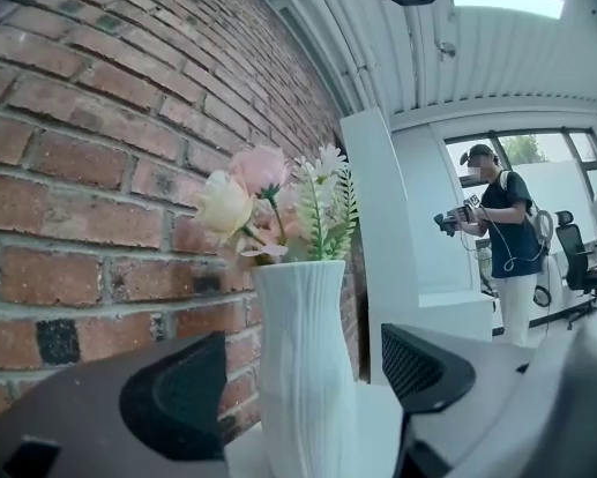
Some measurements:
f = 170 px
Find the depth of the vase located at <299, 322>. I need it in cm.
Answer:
11.0 cm
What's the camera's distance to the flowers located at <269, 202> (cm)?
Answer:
10.1 cm
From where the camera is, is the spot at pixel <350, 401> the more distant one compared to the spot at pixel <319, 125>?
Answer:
No
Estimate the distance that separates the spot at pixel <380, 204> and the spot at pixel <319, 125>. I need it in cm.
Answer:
49.8 cm
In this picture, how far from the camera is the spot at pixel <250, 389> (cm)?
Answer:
22.6 cm
